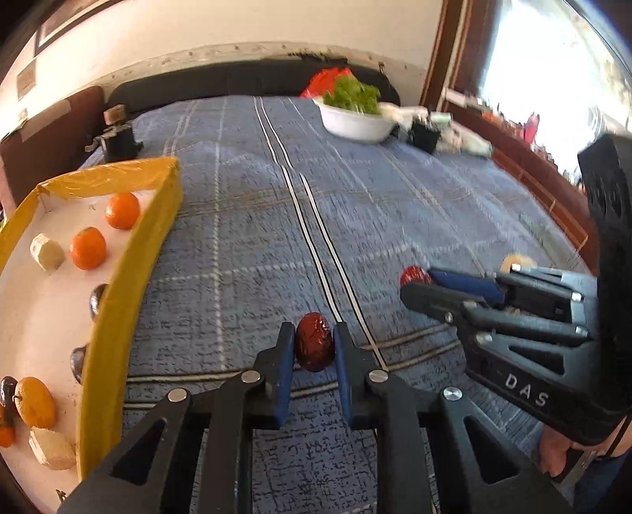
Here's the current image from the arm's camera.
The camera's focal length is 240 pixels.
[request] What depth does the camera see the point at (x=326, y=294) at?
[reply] 15.7 cm.
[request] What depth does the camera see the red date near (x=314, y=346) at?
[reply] 11.0 cm.
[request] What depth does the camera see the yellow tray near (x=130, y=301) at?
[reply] 11.2 cm.
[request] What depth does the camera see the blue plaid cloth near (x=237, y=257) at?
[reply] 16.8 cm.
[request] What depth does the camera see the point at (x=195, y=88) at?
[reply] 97.7 cm.
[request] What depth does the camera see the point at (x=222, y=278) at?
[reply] 15.4 cm.
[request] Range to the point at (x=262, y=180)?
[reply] 23.1 cm.
